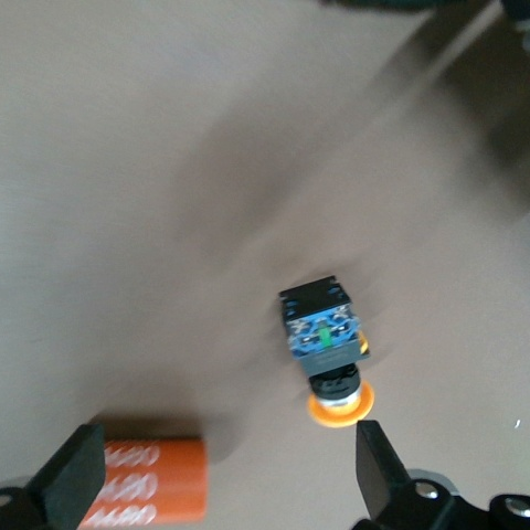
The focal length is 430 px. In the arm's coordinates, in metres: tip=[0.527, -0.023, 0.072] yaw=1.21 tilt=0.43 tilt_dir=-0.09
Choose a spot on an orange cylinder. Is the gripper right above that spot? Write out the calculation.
Orange cylinder: at (148, 481)
Going straight down, the gripper lands at: (222, 314)
Error right in the image ≈ -0.048 m
Error up in the image ≈ -0.084 m
Image right, in the arm's axes = (cos(yaw), sin(yaw)) = (cos(1.21), sin(1.21)) = (0.353, 0.936)
Image up, in the arm's axes = (-sin(yaw), cos(yaw)) = (-0.936, 0.353)
Move = error right × image right + error up × image up = -0.048 × (0.353, 0.936) + (-0.084) × (-0.936, 0.353) = (0.062, -0.075) m
Target = tip + move = (0.527, -0.023) + (0.062, -0.075) = (0.589, -0.098) m
Length of the move = √(0.062² + (-0.075)²) = 0.097 m
Lined up (within 0.02 m)? 0.097 ≥ 0.02, so no
